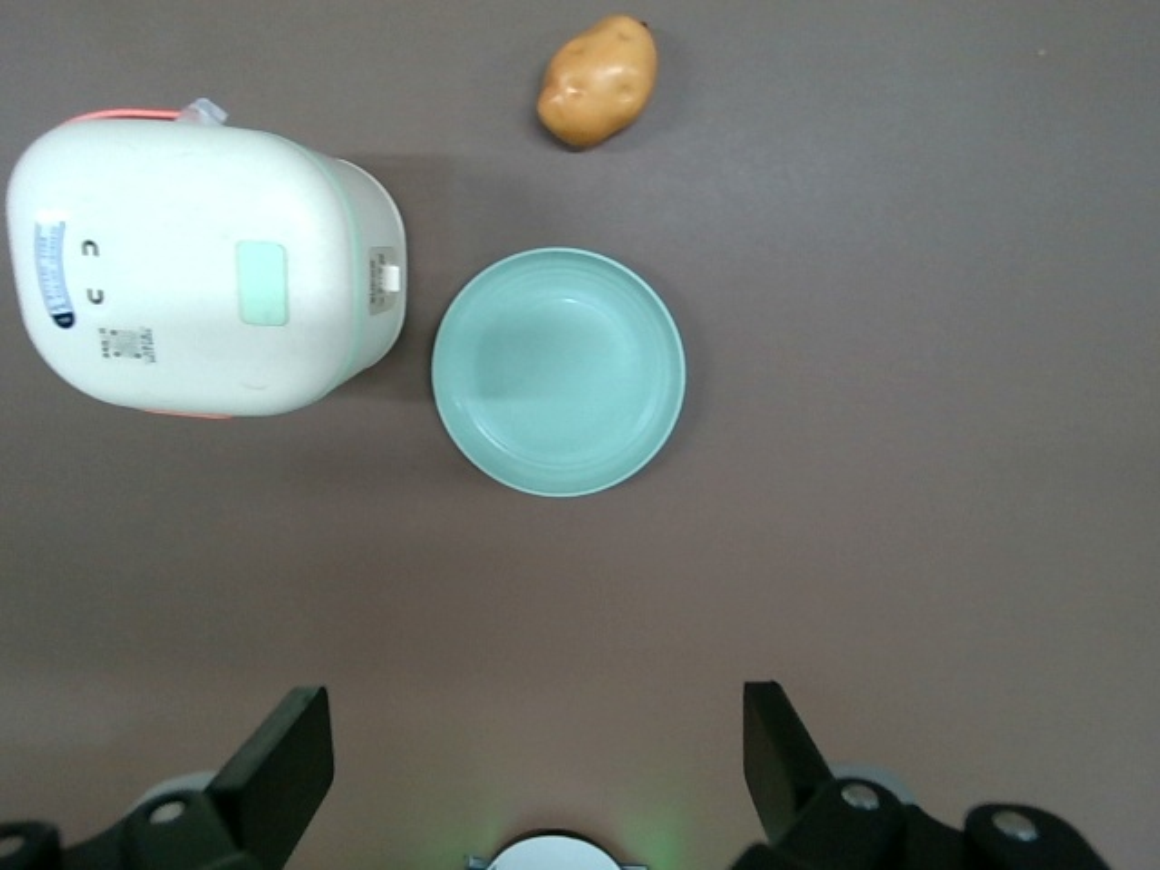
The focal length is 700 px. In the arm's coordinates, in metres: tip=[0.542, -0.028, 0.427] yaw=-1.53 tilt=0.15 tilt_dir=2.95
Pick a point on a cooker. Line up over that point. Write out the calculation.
Cooker: at (191, 272)
Where the gripper would land: (595, 360)
Error right in the image ≈ -0.212 m
Error up in the image ≈ 0.082 m
Image right, in the arm's axes = (cos(yaw), sin(yaw)) = (cos(-1.53), sin(-1.53)) = (0.041, -0.999)
Image up, in the arm's axes = (-sin(yaw), cos(yaw)) = (0.999, 0.041)
Move = error right × image right + error up × image up = -0.212 × (0.041, -0.999) + 0.082 × (0.999, 0.041) = (0.073, 0.215) m
Goal = tip + move = (0.542, -0.028) + (0.073, 0.215) = (0.615, 0.187) m
Distance to move = √(0.073² + 0.215²) = 0.227 m
Lined up to begin with (within 0.02 m)? 0.227 ≥ 0.02, so no
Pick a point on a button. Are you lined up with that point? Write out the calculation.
Button: at (263, 283)
Where the gripper would land: (595, 360)
Error right in the image ≈ -0.173 m
Error up in the image ≈ 0.075 m
Image right, in the arm's axes = (cos(yaw), sin(yaw)) = (cos(-1.53), sin(-1.53)) = (0.041, -0.999)
Image up, in the arm's axes = (-sin(yaw), cos(yaw)) = (0.999, 0.041)
Move = error right × image right + error up × image up = -0.173 × (0.041, -0.999) + 0.075 × (0.999, 0.041) = (0.068, 0.176) m
Goal = tip + move = (0.542, -0.028) + (0.068, 0.176) = (0.610, 0.148) m
Distance to move = √(0.068² + 0.176²) = 0.189 m
Lined up (within 0.02 m)? 0.189 ≥ 0.02, so no
